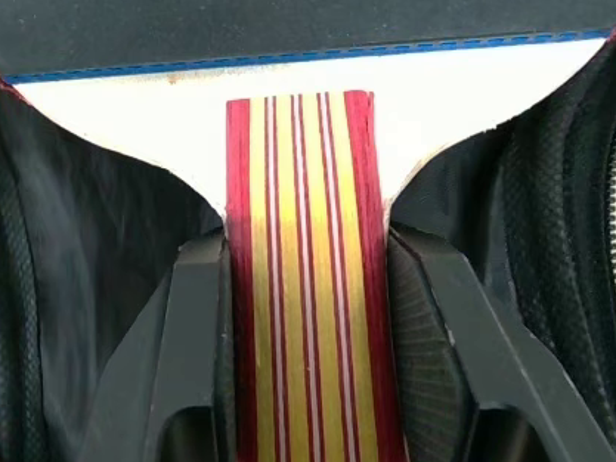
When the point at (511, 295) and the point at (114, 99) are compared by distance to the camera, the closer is the point at (114, 99).
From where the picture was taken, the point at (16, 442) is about 115 mm away.
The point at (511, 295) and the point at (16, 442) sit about 102 mm from each other.
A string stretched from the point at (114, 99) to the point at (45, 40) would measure 17 mm.
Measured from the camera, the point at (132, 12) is 97 mm away.
